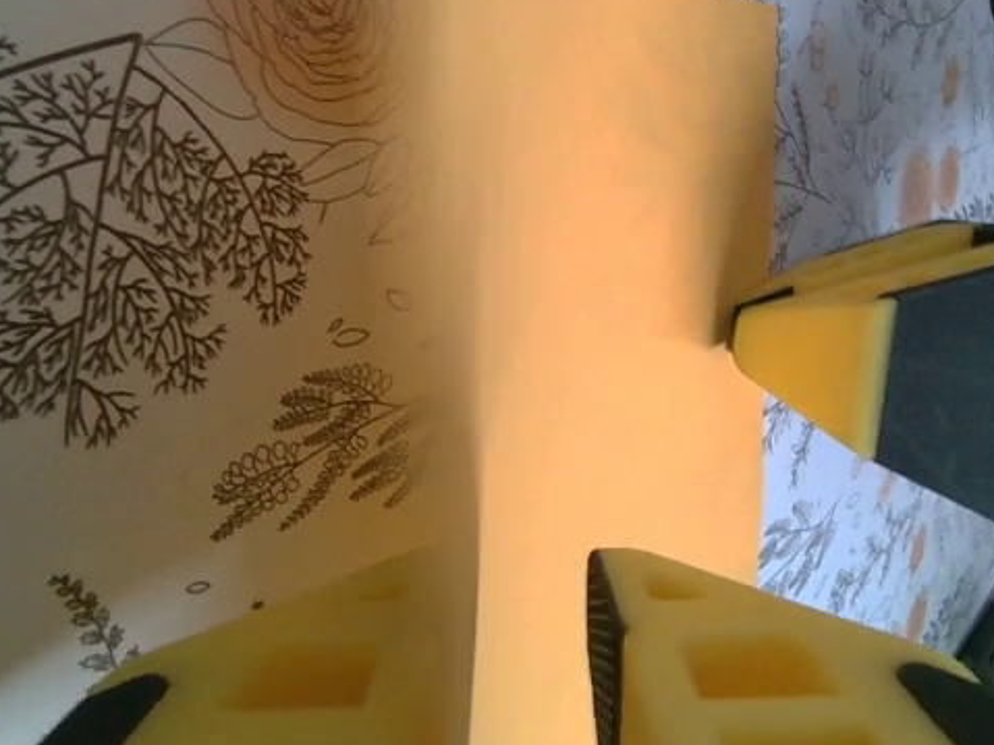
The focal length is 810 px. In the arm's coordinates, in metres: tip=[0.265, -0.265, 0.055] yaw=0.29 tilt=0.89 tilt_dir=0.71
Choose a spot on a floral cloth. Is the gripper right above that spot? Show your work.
Floral cloth: at (131, 177)
Going straight down, the gripper lands at: (327, 498)
Error right in the picture ~ -0.025 m
Error up in the picture ~ 0.048 m
Picture right, in the arm's axes = (cos(yaw), sin(yaw)) = (cos(0.29), sin(0.29)) = (0.958, 0.286)
Picture up, in the arm's axes = (-sin(yaw), cos(yaw)) = (-0.286, 0.958)
Move = error right * picture right + error up * picture up = -0.025 * (0.958, 0.286) + 0.048 * (-0.286, 0.958) = (-0.038, 0.039) m
Goal = tip + move = (0.265, -0.265) + (-0.038, 0.039) = (0.227, -0.226) m
Distance to move = sqrt((-0.038)**2 + 0.039**2) = 0.054 m
Lined up (within 0.02 m)? 0.054 >= 0.02, so no
